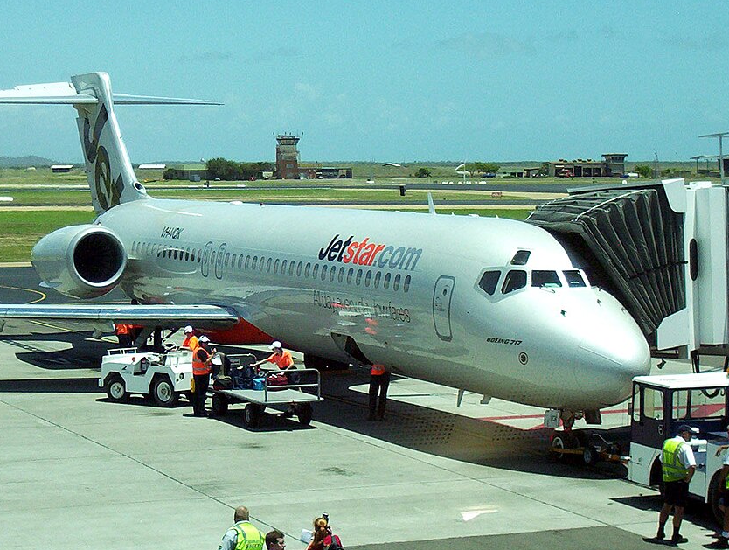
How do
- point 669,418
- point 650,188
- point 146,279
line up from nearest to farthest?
point 669,418, point 650,188, point 146,279

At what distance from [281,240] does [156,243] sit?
6.83 metres

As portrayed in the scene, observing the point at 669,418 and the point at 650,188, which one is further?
the point at 650,188

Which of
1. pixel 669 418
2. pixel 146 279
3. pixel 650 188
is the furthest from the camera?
pixel 146 279

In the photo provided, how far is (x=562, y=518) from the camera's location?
16263mm

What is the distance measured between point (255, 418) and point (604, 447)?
702 centimetres

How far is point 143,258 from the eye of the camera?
33575mm

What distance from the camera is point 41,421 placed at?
77.3 feet

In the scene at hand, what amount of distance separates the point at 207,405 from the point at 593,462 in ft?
32.3

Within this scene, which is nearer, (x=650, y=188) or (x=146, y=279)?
(x=650, y=188)

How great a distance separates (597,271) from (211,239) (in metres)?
12.9

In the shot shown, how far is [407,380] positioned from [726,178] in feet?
35.7

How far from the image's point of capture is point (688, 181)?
22.1 meters

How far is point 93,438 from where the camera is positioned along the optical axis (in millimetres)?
21745

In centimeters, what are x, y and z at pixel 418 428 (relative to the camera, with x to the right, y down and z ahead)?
(106, 303, 2312)

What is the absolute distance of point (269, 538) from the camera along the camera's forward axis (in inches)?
418

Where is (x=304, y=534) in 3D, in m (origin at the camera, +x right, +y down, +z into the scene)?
(-0.57, 2.46, 11.05)

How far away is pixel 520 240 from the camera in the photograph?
67.7ft

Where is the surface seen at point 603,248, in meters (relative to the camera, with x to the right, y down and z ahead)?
(4.06, -0.44, 20.13)

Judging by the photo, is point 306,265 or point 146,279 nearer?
point 306,265

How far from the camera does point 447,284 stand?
2098 cm

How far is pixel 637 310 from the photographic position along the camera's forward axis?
785 inches

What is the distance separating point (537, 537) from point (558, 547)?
1.70ft
